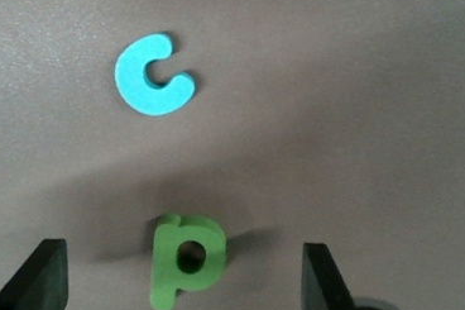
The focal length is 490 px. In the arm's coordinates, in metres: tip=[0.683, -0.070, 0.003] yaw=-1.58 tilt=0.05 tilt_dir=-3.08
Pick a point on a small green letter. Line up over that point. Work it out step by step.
Small green letter: at (176, 272)
Spot straight below the gripper: (184, 270)
Error right in the image ≈ -0.003 m
Error up in the image ≈ -0.001 m
Image right, in the arm's axes = (cos(yaw), sin(yaw)) = (cos(-1.58), sin(-1.58)) = (-0.009, -1.000)
Image up, in the arm's axes = (-sin(yaw), cos(yaw)) = (1.000, -0.009)
Move = error right × image right + error up × image up = -0.003 × (-0.009, -1.000) + (-0.001) × (1.000, -0.009) = (-0.001, 0.003) m
New position = tip + move = (0.683, -0.070) + (-0.001, 0.003) = (0.682, -0.067) m
Distance to move = √((-0.001)² + 0.003²) = 0.003 m
Lined up before moving (within 0.02 m)? 0.003 < 0.02, so yes
